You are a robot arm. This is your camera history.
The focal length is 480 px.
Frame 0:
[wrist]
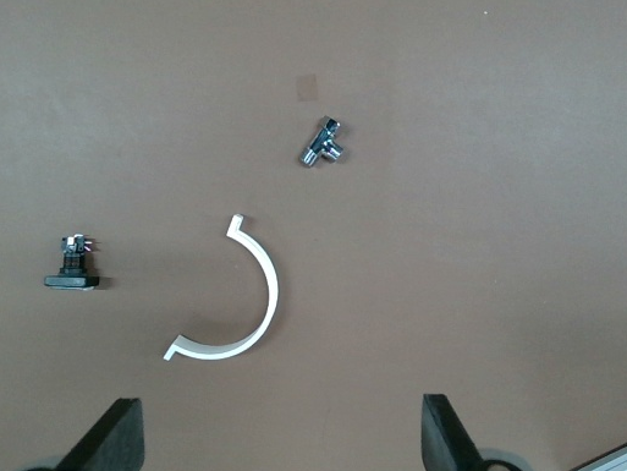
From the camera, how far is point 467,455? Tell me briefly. I'd estimate 12 centimeters.
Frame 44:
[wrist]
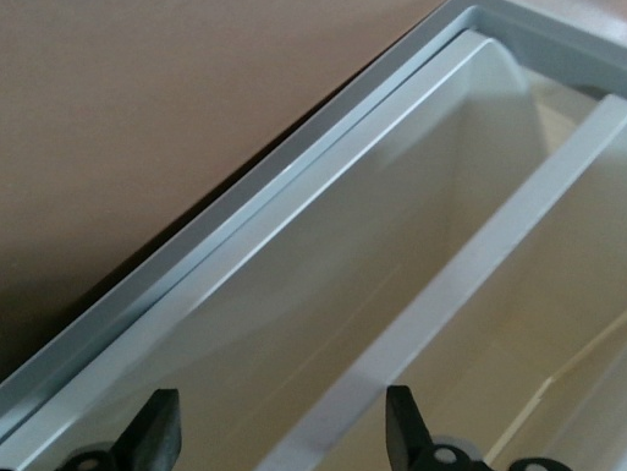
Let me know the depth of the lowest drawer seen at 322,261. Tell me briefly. That's 21 centimeters.
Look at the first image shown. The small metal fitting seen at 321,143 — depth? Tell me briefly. Looks like 53 centimeters.
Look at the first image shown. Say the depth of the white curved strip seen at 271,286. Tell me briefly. Its depth is about 56 centimeters.
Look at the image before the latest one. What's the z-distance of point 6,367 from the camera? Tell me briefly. Point 6,367 sits about 60 centimeters away.
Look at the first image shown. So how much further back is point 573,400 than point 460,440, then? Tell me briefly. Just about 45 centimeters.
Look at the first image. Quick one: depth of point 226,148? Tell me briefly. It's roughly 55 centimeters from the lens.
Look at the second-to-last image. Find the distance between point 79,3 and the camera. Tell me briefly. It's roughly 54 centimeters from the lens.
